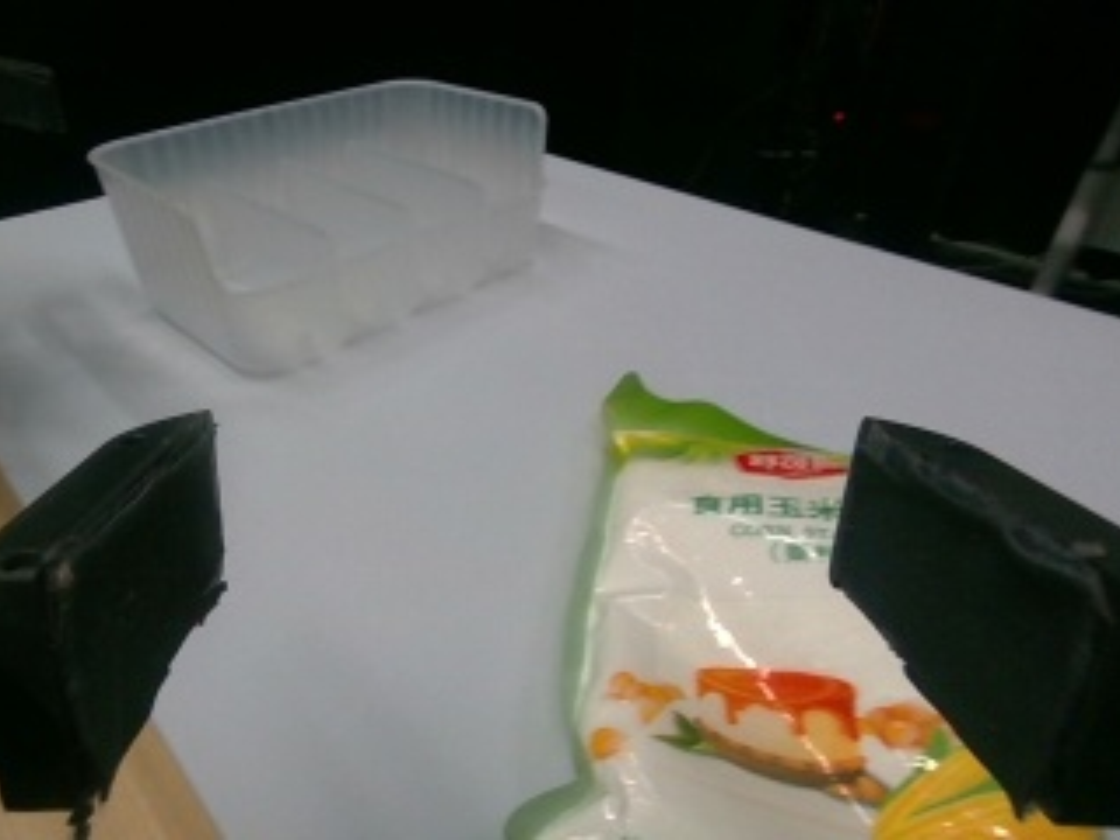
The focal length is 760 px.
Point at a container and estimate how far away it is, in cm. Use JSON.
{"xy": [330, 260], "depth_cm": 36.6}
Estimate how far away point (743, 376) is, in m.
0.379
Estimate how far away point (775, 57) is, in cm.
150.8
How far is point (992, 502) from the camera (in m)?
0.071
